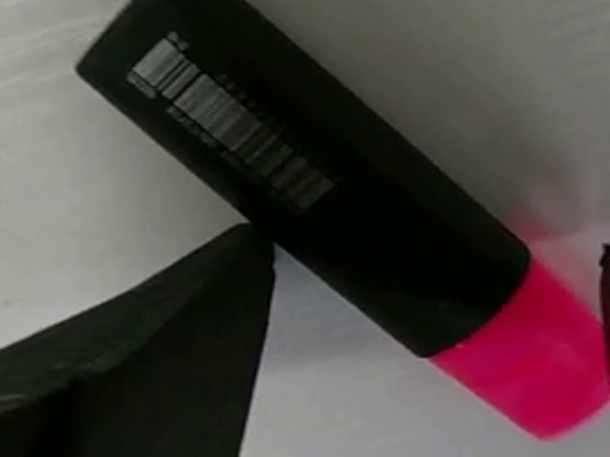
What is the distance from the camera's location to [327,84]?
5.34 inches

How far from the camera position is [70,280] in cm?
16.1

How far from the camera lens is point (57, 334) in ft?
0.34

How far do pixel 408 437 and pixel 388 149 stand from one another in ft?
0.23

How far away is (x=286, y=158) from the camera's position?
0.14 meters

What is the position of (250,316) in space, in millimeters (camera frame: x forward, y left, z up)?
(141, 8, -13)

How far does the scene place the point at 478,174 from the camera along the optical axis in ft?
0.48

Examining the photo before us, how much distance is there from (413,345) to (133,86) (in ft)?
0.20

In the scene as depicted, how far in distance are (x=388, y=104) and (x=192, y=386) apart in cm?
5.4

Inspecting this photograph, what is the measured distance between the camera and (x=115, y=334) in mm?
101

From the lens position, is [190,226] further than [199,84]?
Yes

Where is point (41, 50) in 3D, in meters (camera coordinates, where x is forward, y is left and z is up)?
(0.138, 0.038, 0.027)

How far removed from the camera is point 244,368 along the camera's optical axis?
0.14 meters

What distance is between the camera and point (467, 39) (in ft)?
0.44

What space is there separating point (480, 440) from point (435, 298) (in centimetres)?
5.2

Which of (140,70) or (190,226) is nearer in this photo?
(140,70)

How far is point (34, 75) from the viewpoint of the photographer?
0.460 ft

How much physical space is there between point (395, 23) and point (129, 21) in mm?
38

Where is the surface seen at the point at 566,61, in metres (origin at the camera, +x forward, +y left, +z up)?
(0.136, -0.042, 0.027)
